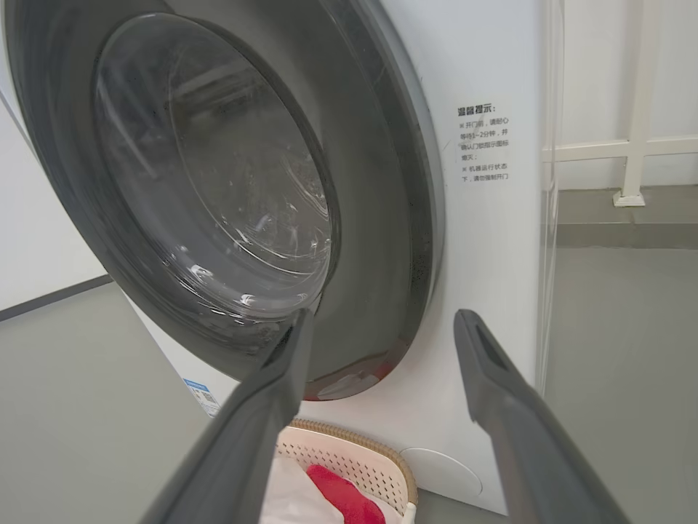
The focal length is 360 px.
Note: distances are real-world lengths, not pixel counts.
Straight-line distance, the spot at (438,159) to the spot at (62,474): 37 in.
The distance separating the spot at (582,106) and the spot at (105,175) is roughly 44 in.
The depth at the spot at (62,474) is 28 in.
